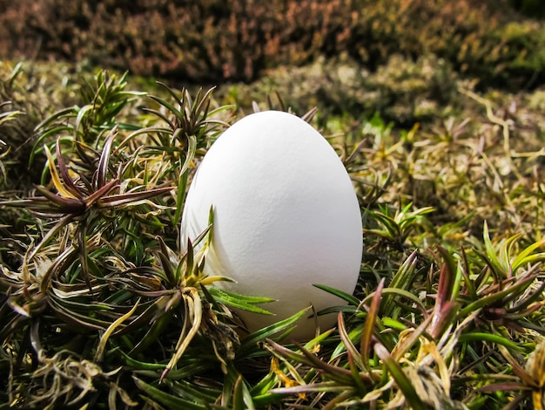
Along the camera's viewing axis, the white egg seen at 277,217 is 17.5 centimeters out.
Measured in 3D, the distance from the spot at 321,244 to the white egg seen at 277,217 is 1.3 centimeters.
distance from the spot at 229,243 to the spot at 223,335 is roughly 2.4 centimeters
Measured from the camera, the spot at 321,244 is 17.8 centimeters away.
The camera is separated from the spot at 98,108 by 23.0 centimeters.
